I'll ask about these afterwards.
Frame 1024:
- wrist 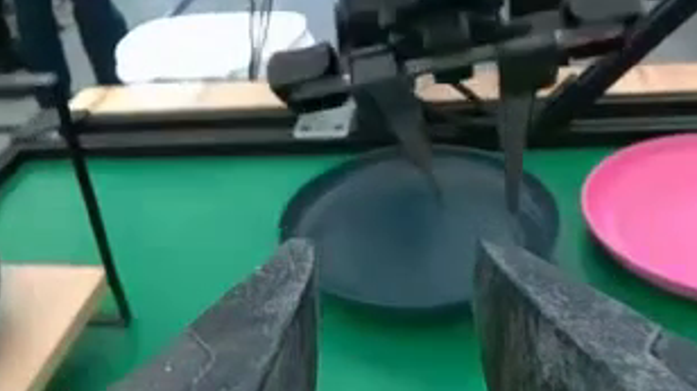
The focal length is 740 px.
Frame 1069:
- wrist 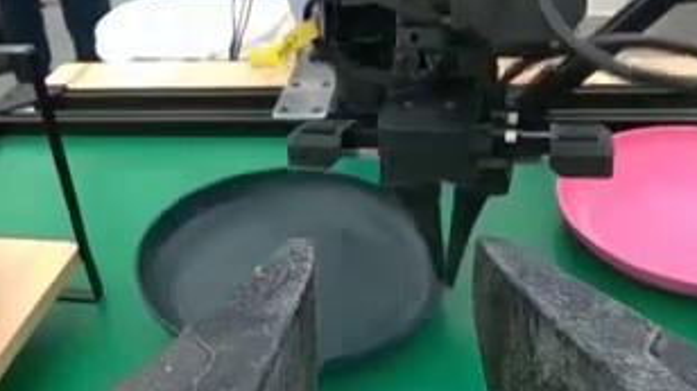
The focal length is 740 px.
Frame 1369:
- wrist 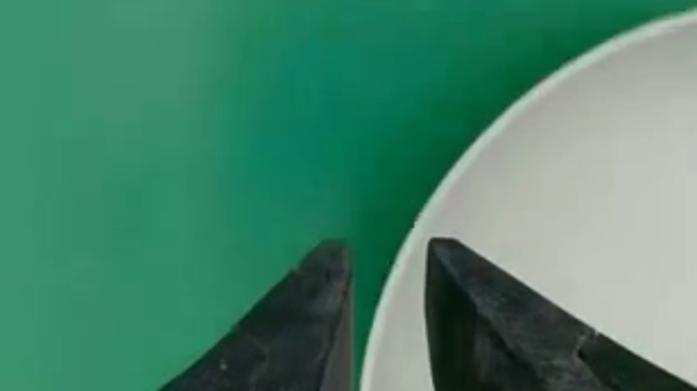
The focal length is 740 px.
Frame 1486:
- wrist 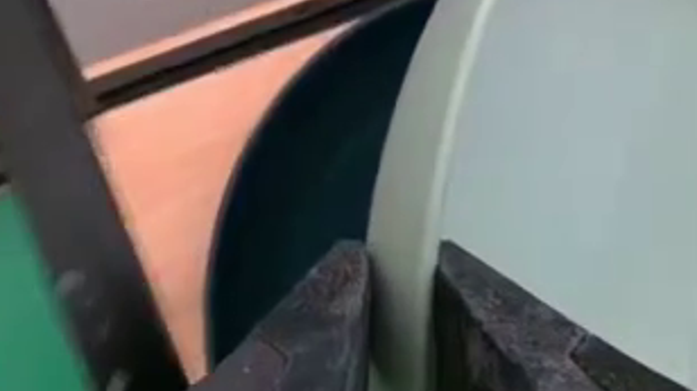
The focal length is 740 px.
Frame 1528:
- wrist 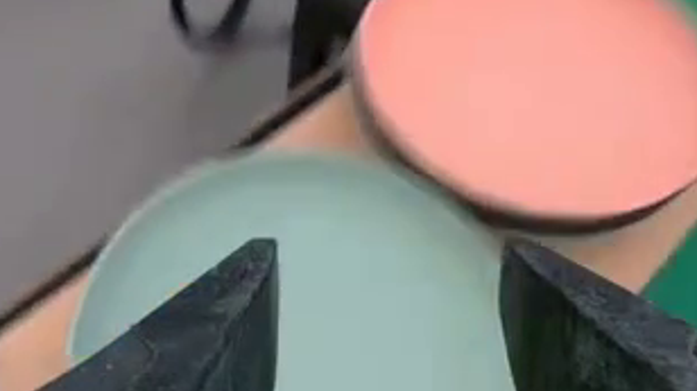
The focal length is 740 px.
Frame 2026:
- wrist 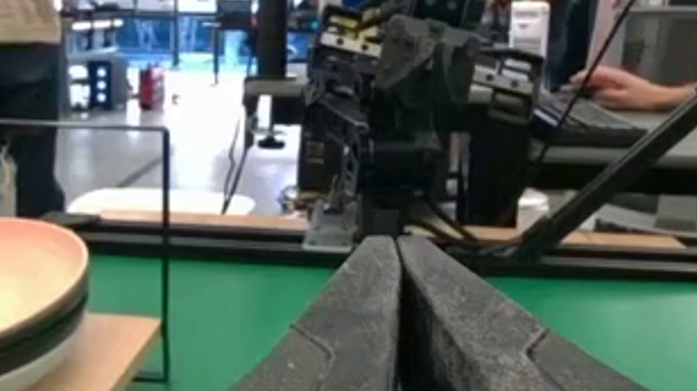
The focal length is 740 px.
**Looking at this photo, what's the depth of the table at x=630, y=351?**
0.611 meters

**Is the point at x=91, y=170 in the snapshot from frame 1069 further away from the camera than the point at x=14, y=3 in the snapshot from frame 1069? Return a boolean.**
false

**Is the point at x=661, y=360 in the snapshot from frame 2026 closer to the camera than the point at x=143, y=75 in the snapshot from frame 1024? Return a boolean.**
true

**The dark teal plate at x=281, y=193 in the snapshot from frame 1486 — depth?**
0.216 meters

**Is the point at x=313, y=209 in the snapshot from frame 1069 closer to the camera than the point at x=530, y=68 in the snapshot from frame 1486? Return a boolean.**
false

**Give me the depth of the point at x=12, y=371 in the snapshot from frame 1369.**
0.205 meters

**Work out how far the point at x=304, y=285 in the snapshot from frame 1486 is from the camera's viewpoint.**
0.089 meters

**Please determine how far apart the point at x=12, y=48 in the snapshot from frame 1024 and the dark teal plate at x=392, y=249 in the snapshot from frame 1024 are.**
3.129 meters

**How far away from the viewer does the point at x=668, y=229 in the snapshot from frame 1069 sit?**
0.520 meters

